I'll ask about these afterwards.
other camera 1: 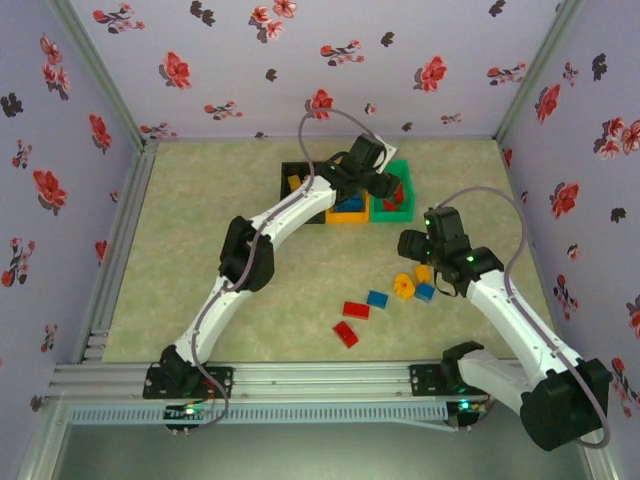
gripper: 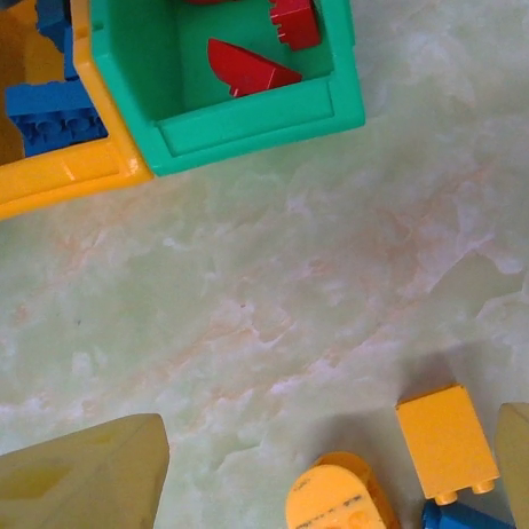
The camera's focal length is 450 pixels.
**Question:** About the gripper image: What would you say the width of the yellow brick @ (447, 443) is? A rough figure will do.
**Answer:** About 3 cm.

